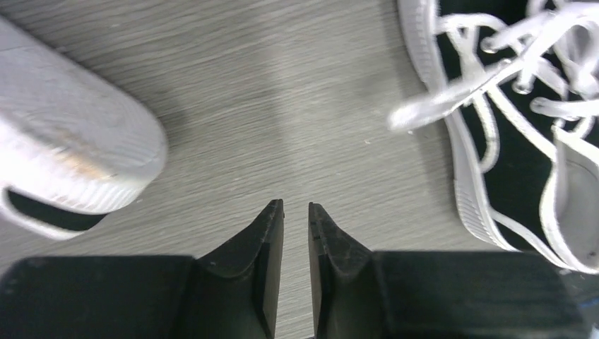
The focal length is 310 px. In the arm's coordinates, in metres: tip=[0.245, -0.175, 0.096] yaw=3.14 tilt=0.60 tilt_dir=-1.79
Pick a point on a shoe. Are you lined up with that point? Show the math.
Shoe: at (504, 54)
Where the gripper would land if lowered straight down: (277, 163)
Error right in the image ~ 0.125 m
Error up in the image ~ 0.074 m
Image right, in the arm's axes = (cos(yaw), sin(yaw)) = (cos(3.14), sin(3.14)) = (-1.000, 0.002)
Image up, in the arm's axes = (-sin(yaw), cos(yaw)) = (-0.002, -1.000)
Move = error right * image right + error up * image up = 0.125 * (-1.000, 0.002) + 0.074 * (-0.002, -1.000) = (-0.125, -0.074) m
Target = tip + move = (0.245, -0.175) + (-0.125, -0.074) = (0.120, -0.249) m
Distance to move = sqrt((-0.125)**2 + (-0.074)**2) = 0.145 m
Lined up (within 0.02 m)? 0.145 >= 0.02, so no
